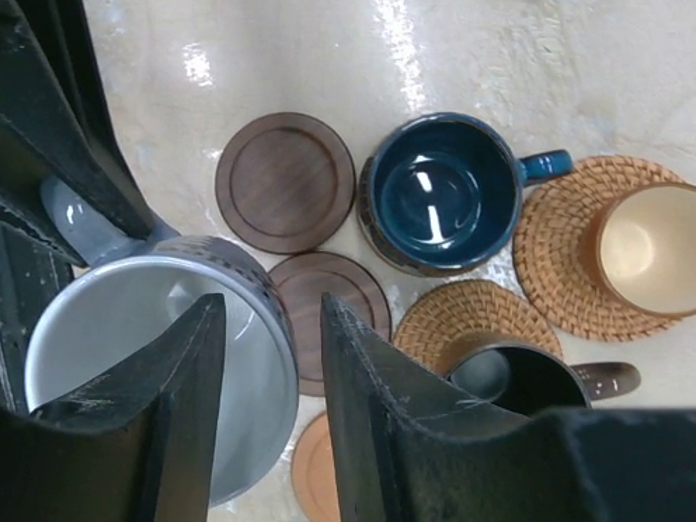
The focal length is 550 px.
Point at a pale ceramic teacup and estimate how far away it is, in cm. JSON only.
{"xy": [647, 250], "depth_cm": 30.0}
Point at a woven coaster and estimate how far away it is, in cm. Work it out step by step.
Location: (463, 306)
Edge pixels: (396, 333), (541, 315)
Span in pixels = √((541 − 396)² + (333 − 315)²) = 146 px
True span ≈ 8.4 cm
Distance = focal length × true span ÷ span in pixels = 550 × 8.4 ÷ 146 = 31.6 cm
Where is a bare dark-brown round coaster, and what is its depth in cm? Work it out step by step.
Location: (285, 176)
Edge pixels: (285, 112), (285, 253)
Span in pixels = 253 − 112 = 141 px
True span ≈ 8.9 cm
Distance = focal length × true span ÷ span in pixels = 550 × 8.9 ÷ 141 = 34.7 cm
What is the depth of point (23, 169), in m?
0.146
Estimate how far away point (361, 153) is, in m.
0.346
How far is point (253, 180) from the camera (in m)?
0.352
